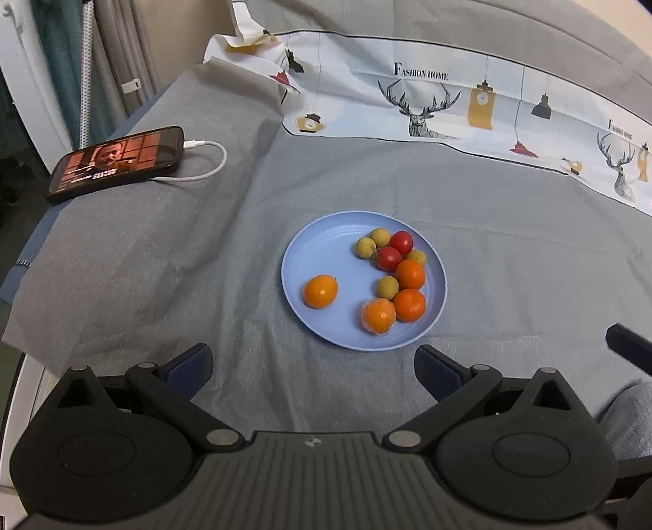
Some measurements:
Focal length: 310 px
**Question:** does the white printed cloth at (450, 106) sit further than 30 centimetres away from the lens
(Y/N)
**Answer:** Y

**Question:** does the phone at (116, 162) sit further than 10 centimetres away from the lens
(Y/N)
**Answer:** Y

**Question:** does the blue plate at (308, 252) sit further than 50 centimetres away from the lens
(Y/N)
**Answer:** N

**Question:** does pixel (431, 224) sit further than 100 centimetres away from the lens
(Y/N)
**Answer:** N

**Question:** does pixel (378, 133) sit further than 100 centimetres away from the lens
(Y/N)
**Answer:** N

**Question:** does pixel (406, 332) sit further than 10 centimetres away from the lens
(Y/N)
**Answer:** Y

